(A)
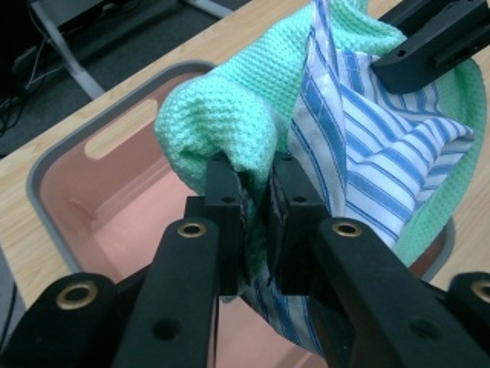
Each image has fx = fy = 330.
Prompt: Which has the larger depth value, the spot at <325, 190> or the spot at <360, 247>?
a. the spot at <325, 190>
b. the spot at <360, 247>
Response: a

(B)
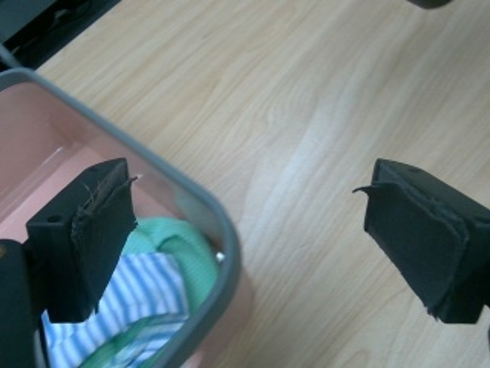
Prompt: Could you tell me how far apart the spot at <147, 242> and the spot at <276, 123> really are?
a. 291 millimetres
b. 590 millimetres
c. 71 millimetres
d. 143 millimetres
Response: d

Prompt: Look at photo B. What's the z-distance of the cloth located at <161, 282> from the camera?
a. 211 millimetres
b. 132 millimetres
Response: a

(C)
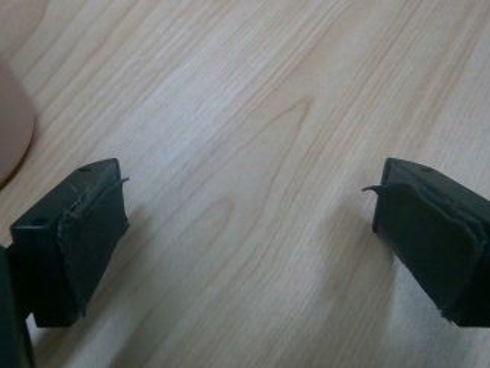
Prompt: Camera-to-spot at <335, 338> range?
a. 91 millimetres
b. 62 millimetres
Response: a

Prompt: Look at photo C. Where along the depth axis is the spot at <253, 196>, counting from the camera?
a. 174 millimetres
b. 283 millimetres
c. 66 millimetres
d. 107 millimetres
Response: d

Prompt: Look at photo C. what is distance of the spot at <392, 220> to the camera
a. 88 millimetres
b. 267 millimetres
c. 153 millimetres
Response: a

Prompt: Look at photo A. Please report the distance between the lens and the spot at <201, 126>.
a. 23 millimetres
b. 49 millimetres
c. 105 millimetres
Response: c

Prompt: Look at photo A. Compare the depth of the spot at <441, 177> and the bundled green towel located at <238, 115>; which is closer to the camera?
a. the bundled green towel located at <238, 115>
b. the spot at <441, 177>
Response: a

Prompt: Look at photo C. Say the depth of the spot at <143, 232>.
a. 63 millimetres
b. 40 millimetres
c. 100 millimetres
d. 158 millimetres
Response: c

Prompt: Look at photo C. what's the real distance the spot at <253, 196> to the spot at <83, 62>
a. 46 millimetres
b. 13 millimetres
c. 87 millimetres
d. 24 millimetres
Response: c

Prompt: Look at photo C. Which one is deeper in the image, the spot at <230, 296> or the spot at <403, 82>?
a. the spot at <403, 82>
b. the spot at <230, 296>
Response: a

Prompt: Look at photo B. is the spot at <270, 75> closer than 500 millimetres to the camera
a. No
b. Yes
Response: b

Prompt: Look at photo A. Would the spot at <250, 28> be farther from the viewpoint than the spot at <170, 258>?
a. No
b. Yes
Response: b

